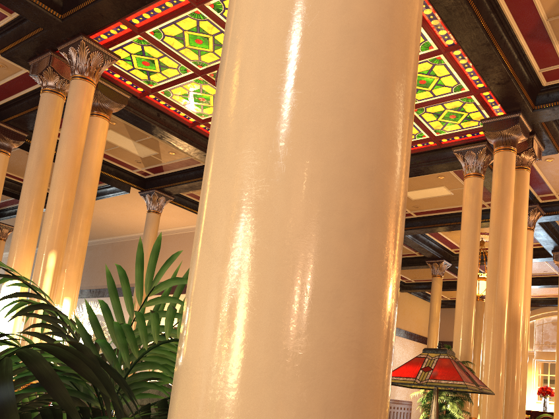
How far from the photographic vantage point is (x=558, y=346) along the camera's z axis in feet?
50.4

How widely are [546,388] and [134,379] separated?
22.7 meters

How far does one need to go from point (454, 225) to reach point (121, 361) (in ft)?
47.9

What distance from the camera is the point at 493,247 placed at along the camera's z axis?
9.00 m

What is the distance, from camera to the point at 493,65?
8.34m

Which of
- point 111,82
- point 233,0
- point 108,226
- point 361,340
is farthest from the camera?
point 108,226

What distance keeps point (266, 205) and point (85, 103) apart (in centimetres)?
873

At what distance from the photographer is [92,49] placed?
357 inches

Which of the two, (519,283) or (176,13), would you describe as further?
(519,283)

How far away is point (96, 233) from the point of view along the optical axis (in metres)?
22.0

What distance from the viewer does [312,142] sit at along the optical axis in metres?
0.85

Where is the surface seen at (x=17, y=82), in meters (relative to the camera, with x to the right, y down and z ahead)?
(-4.79, -2.25, 11.25)

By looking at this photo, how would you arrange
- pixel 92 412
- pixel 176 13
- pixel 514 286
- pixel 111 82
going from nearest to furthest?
pixel 92 412 → pixel 176 13 → pixel 514 286 → pixel 111 82

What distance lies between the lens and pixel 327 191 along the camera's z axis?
83 cm

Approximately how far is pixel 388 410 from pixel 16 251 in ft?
29.1

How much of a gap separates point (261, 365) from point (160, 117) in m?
11.2

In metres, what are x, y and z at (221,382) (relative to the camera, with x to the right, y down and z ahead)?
(-0.08, 0.24, 0.76)

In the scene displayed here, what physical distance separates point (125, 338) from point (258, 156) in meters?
0.63

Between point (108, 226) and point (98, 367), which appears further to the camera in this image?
point (108, 226)

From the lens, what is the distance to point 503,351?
27.7 feet

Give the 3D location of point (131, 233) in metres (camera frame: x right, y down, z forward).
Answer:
(-5.40, 0.94, 21.43)

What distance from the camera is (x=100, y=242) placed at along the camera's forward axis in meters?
22.7

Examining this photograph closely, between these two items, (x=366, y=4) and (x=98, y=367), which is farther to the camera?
(x=98, y=367)
